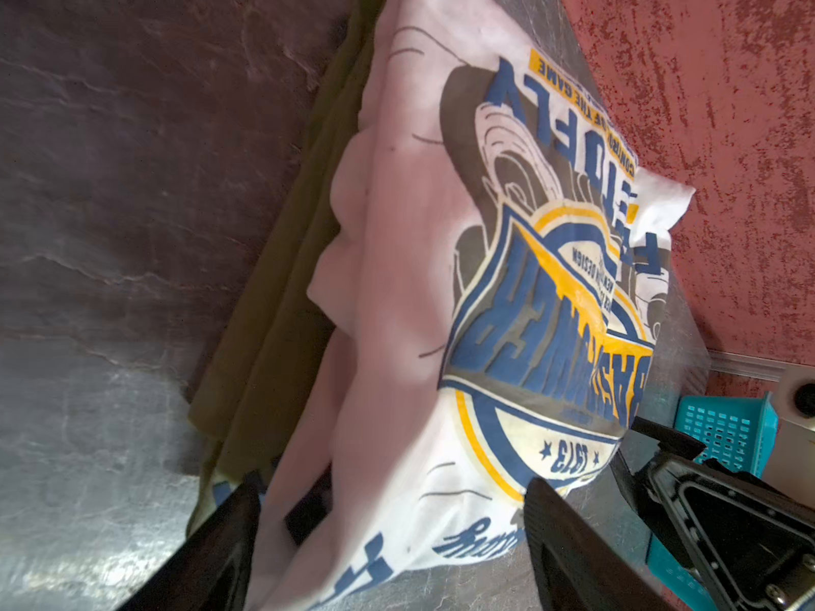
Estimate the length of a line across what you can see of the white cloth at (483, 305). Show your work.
True span ≈ 19.0 cm
Edge pixels: (422, 567), (543, 56)
Span in the image = √((543 − 422)² + (567 − 56)²) = 525 px
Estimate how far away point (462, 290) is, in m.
0.102
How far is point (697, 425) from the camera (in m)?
0.570
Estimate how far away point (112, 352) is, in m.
0.119
